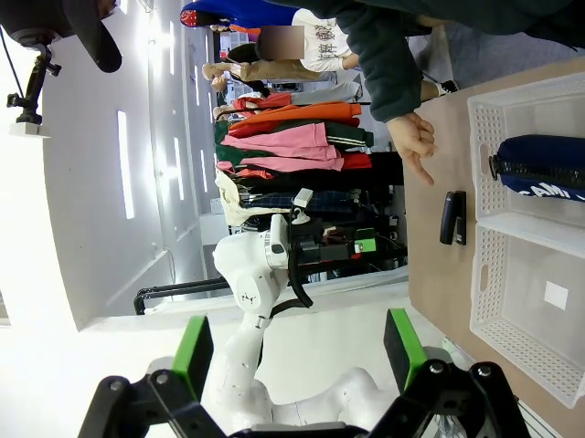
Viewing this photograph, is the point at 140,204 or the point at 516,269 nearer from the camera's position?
the point at 516,269

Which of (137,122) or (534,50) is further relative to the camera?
(137,122)

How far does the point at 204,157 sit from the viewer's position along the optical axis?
241.05 inches

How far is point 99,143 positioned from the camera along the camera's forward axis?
2.442 metres

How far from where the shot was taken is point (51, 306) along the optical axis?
5.607 ft

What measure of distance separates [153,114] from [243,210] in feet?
9.807

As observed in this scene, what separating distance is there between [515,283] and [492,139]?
10.32 inches

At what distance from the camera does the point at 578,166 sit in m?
0.275

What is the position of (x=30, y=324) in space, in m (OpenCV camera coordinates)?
(-1.817, 0.702, 1.691)

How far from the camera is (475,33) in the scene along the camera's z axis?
144.5 cm

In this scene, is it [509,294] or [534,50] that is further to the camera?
[534,50]

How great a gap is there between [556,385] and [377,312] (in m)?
1.637

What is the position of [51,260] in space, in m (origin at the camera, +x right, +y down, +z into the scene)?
(-1.524, 0.237, 1.685)

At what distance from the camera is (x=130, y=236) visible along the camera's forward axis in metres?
2.956

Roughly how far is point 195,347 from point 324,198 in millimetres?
1784

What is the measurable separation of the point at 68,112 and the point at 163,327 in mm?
1676

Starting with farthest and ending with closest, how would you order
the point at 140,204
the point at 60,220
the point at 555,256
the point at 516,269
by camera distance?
the point at 140,204 → the point at 60,220 → the point at 516,269 → the point at 555,256

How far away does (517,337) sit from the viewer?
471mm

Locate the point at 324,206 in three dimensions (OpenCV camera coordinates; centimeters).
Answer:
(17.8, -9.3, 189.4)

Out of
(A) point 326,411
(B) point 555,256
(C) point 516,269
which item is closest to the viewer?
(B) point 555,256

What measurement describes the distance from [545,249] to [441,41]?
75.79 inches

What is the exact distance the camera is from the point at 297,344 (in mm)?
1871

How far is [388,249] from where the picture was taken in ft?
7.983
